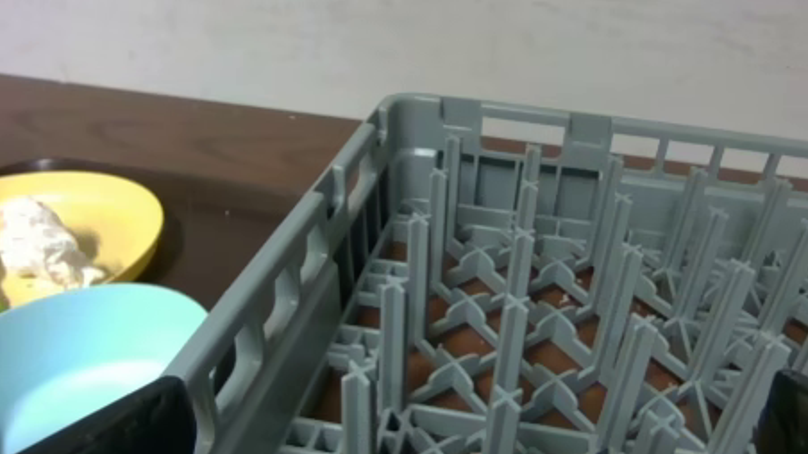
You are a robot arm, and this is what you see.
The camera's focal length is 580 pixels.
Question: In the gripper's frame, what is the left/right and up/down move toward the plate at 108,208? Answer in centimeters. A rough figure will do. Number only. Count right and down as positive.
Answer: (-26, 10)

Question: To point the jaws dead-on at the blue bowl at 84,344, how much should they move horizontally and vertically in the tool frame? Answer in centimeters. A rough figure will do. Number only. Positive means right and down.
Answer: (-19, 11)

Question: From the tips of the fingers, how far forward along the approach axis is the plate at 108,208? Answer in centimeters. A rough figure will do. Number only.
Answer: 31

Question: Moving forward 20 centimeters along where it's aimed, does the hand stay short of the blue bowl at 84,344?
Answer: no

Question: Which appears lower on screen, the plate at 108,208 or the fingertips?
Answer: the fingertips

